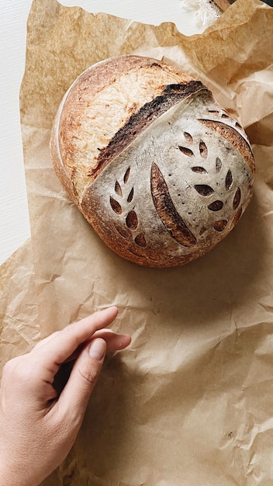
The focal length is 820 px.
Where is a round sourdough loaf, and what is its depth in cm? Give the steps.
Location: (151, 161)
Opposite edges: (81, 74), (216, 243)
Size in pixels = √((216 − 81)² + (243 − 74)²) = 216 px
True size ≈ 19.5 cm
Depth = focal length × true size ÷ size in pixels = 820 × 19.5 ÷ 216 = 74.0 cm
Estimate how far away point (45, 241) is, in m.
0.805
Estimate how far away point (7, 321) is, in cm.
80.5
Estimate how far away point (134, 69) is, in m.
0.752
